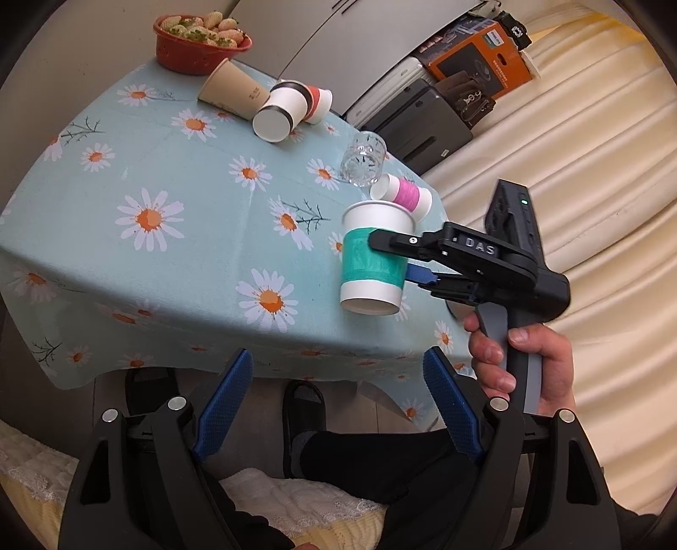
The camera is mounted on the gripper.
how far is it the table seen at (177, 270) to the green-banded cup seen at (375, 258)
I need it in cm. 16.3
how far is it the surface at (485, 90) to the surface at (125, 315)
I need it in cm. 169.7
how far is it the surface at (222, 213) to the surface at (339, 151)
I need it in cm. 29.2
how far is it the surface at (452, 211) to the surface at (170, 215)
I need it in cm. 129.8
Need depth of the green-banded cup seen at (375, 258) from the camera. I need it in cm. 21.5
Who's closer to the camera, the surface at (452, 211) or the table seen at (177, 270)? table seen at (177, 270)
